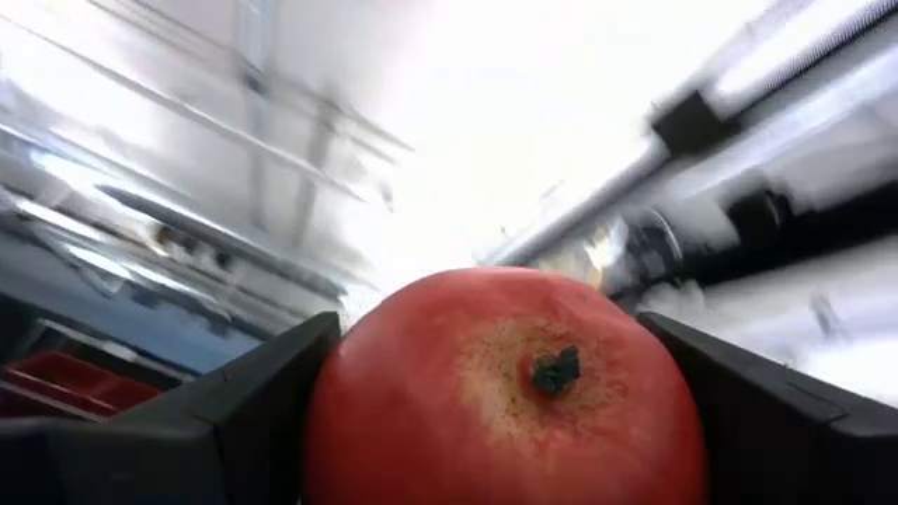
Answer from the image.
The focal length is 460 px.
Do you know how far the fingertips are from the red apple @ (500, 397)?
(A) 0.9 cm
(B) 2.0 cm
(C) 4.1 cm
C
